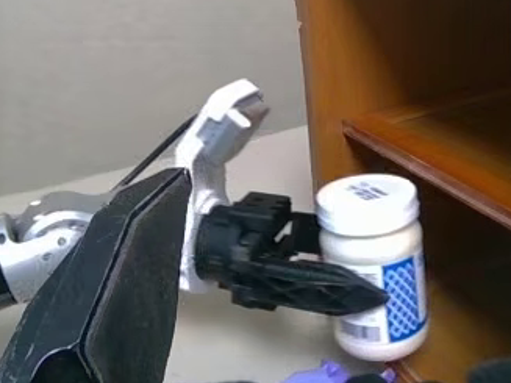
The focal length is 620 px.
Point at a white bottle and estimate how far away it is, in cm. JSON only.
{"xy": [369, 211], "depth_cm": 32.6}
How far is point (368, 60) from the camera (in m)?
0.397
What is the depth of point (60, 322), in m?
0.070
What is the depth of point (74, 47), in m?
0.772
